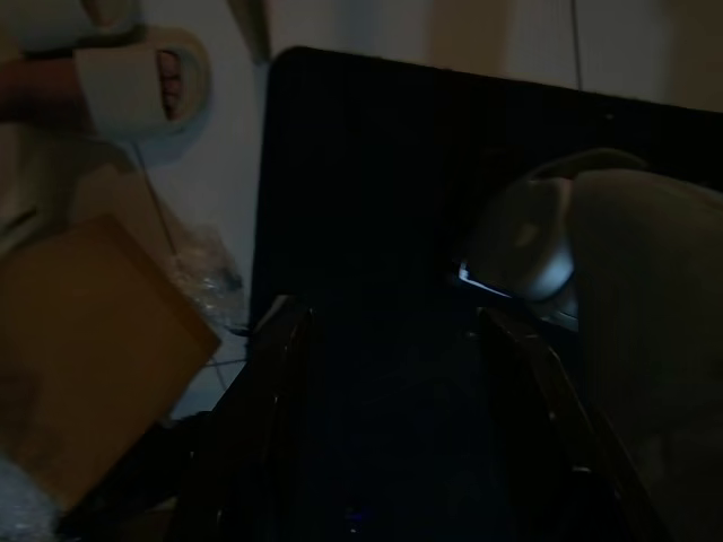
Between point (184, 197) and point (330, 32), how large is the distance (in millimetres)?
344

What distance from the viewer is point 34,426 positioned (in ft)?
1.61

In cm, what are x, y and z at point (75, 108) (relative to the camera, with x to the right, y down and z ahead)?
(-39.4, -22.2, 60.9)

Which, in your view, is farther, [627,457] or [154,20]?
[154,20]

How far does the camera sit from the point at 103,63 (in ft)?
1.95

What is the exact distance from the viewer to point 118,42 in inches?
24.66

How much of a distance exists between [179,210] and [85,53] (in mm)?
250

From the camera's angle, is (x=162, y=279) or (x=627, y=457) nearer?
(x=627, y=457)

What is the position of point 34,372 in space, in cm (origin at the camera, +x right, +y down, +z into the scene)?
(-37.8, 11.7, 51.0)

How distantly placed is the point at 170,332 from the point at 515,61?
2.140ft

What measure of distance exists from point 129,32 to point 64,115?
0.489 ft

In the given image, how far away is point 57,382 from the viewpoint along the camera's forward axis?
0.53 meters

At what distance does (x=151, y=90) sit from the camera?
0.62 metres

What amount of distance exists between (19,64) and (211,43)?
249 millimetres

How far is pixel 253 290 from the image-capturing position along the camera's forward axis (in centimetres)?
77.3

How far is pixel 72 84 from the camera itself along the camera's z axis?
591 mm

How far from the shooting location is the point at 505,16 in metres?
0.65

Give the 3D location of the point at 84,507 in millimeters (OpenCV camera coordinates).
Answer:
(-313, 267, 498)

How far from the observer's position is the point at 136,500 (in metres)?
0.54

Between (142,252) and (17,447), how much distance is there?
0.968ft
